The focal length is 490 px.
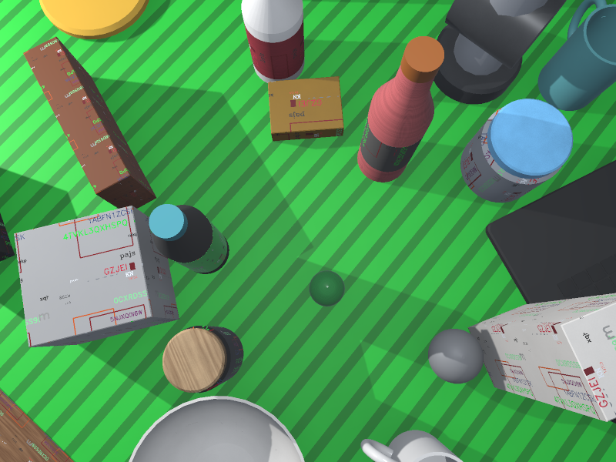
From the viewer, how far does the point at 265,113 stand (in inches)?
24.10

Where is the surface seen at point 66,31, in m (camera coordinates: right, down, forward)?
(-0.304, -0.252, 0.622)

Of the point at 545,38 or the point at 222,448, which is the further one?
the point at 545,38

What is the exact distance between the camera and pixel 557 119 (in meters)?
0.500

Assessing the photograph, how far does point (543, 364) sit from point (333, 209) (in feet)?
0.921

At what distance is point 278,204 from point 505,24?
0.999ft

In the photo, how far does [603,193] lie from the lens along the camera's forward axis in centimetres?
57.6

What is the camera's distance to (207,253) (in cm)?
48.6

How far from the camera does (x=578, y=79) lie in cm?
54.8

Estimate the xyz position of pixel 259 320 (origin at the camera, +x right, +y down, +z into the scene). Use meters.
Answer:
(-0.055, 0.102, 0.562)

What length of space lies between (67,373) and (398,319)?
37.7 centimetres

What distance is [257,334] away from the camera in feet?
1.833

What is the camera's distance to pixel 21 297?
56.9 centimetres

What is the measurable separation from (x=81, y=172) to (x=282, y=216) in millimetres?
251

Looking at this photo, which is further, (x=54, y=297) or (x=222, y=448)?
(x=222, y=448)

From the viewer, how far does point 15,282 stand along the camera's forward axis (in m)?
0.573

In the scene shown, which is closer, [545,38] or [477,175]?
[477,175]
